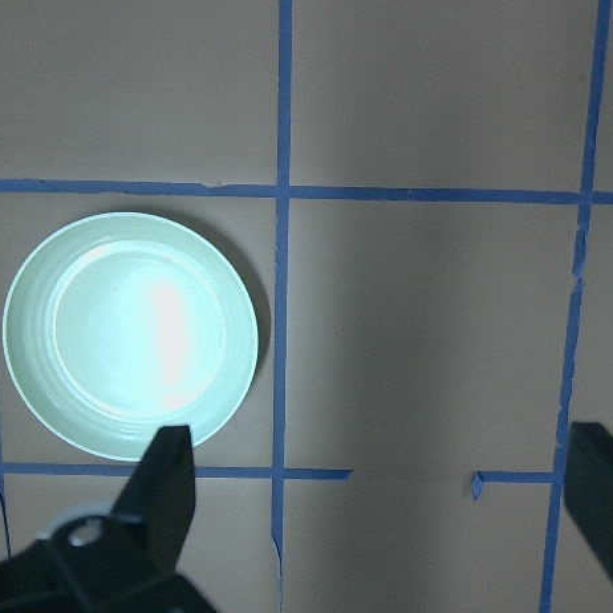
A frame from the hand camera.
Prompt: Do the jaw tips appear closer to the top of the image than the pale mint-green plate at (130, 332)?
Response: no

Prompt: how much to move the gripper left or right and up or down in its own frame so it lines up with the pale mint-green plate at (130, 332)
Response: left: 18.3 cm, down: 6.4 cm

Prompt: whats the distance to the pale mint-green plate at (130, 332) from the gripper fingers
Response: roughly 38.5 cm

